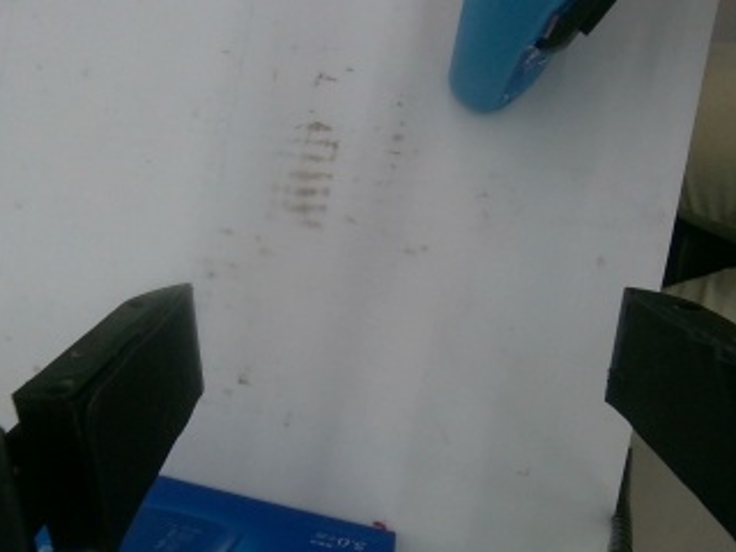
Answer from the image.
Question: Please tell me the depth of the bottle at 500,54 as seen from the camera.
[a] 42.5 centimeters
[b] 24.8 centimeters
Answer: [b]

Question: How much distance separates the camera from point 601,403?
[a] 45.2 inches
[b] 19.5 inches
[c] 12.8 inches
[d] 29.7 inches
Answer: [c]

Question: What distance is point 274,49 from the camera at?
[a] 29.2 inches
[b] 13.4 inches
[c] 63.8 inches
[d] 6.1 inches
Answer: [b]

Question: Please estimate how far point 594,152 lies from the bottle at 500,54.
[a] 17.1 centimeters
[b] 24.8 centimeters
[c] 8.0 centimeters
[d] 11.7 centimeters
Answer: [d]

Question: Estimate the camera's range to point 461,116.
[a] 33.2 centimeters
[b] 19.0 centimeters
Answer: [a]

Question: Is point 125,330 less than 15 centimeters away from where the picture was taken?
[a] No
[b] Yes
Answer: [b]

